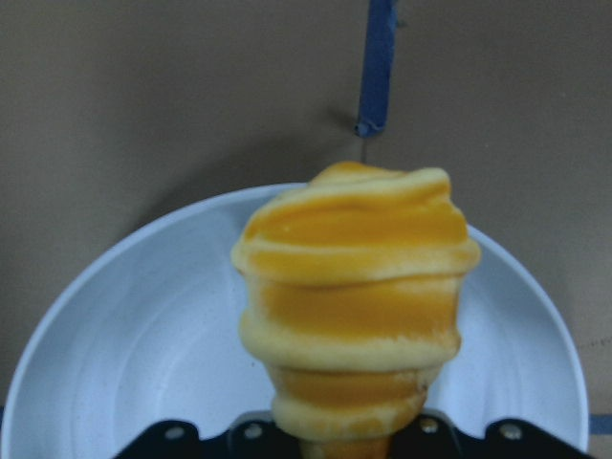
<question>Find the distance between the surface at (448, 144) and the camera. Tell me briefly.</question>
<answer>16.0 cm from the camera.</answer>
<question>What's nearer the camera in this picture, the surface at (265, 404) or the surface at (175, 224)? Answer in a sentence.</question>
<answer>The nearer one is the surface at (175, 224).</answer>
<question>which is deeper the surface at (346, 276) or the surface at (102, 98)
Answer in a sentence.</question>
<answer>That's the surface at (102, 98).</answer>
